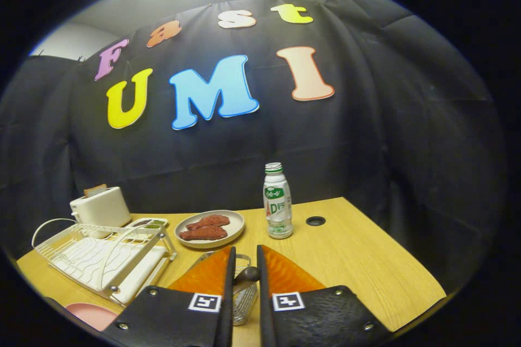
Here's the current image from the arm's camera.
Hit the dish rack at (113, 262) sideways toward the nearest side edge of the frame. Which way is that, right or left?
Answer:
left
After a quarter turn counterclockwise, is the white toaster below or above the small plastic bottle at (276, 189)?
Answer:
below
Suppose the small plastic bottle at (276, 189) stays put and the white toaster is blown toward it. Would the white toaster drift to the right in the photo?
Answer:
yes
